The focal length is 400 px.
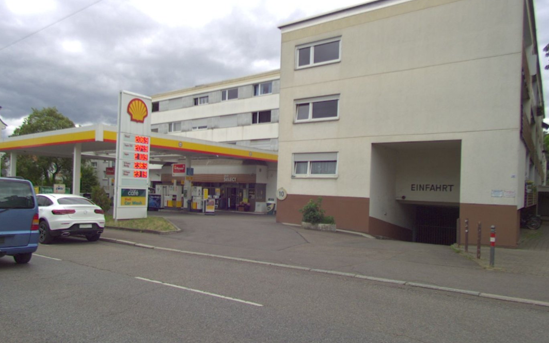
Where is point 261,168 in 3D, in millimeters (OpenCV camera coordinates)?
(-1245, -293, 36638)

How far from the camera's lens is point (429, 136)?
1719 cm

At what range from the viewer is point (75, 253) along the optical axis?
34.4 ft

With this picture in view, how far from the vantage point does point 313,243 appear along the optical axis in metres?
13.2

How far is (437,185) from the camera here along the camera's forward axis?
20523 millimetres

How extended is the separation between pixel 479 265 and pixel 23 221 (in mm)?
9440

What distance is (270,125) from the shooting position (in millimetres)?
37511

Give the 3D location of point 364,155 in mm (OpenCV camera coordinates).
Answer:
(3967, -708, 18591)

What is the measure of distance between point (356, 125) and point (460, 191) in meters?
5.89

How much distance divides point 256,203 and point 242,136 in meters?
7.21

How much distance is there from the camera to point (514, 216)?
612 inches

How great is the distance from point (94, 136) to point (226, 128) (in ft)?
66.7

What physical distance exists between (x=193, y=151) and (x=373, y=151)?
42.4 ft

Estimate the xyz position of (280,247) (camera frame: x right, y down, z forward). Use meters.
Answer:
(0.17, 2.27, 12.37)

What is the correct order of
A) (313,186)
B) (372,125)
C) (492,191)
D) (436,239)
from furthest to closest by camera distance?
(436,239) → (313,186) → (372,125) → (492,191)

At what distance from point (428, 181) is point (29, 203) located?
1823cm

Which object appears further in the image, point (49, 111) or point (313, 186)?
point (49, 111)

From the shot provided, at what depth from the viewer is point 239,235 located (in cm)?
1492

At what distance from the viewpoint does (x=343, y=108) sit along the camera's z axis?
1922 cm

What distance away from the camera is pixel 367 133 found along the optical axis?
18563 mm

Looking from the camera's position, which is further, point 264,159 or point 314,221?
point 264,159

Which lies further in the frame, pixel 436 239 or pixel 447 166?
pixel 436 239

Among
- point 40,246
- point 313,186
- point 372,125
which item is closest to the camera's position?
point 40,246
